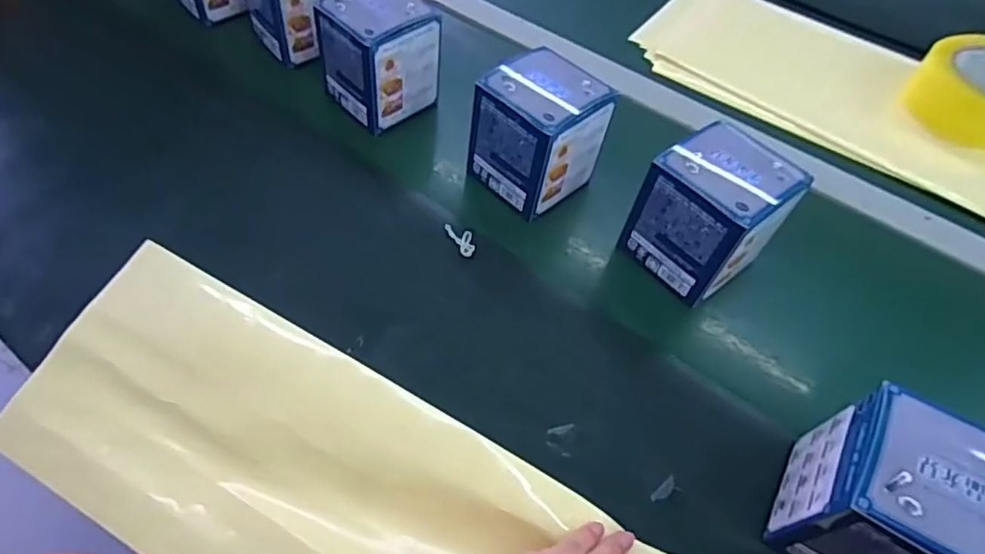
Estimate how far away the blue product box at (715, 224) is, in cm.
44.3
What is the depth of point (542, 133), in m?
0.447
